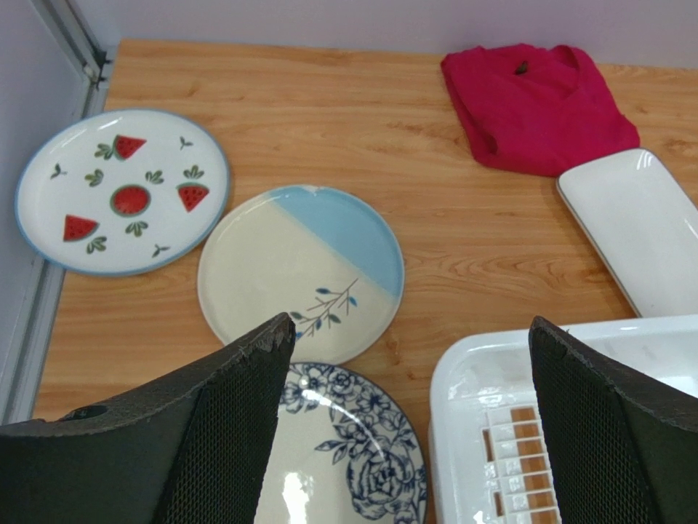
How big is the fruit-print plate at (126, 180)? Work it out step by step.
True span ≈ 20.7 cm
Edges: (17, 192), (228, 192)
Span in pixels = 228 - 17 = 211 px
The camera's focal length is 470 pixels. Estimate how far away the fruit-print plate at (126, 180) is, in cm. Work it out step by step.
Distance = focal length × true span / span in pixels = 470 × 20.7 / 211 = 46.1 cm
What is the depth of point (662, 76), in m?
0.710
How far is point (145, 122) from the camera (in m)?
0.538
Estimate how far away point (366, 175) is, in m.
0.563
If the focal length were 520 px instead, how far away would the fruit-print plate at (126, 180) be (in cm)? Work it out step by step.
Distance = focal length × true span / span in pixels = 520 × 20.7 / 211 = 51.0 cm
